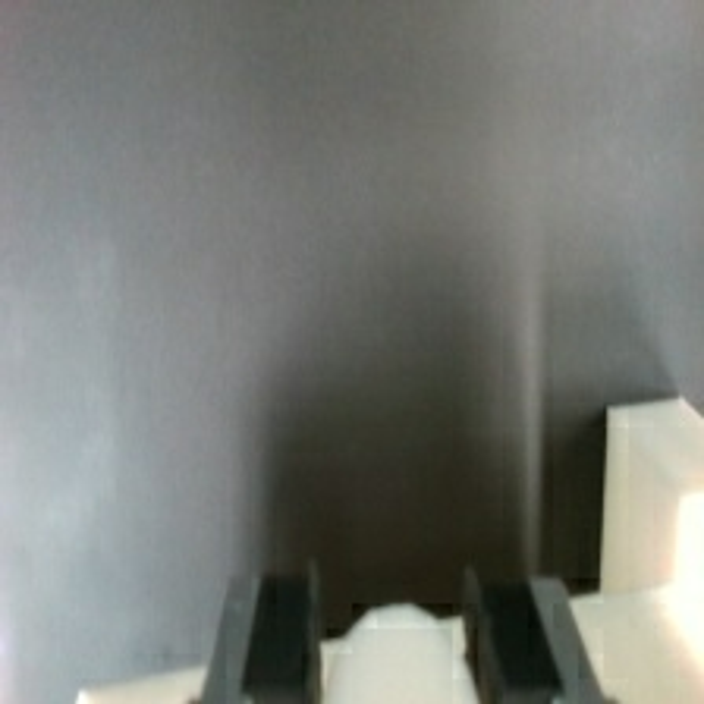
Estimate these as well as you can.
Which is more close to camera, the spot at column 64, row 29 or the spot at column 501, row 576?

Between the spot at column 64, row 29 and the spot at column 501, row 576, the lens is nearest to the spot at column 64, row 29.

Give an estimate of the distance between the spot at column 564, row 268 and the spot at column 501, row 576. In cm, please.

The direct distance between the spot at column 564, row 268 and the spot at column 501, row 576 works out to 5.1 centimeters.

The spot at column 171, row 526 is how far from the camera in cm?

Along the camera's viewing axis, the spot at column 171, row 526 is 13.2 centimeters out.

How far would I have to move to get from the spot at column 171, row 526 to the spot at column 212, row 397 in a straight line in cm?

From the spot at column 171, row 526 to the spot at column 212, row 397 it is 2.4 centimeters.

does the spot at column 243, row 435 sit further than 30 centimeters away from the lens
(yes/no)

No.

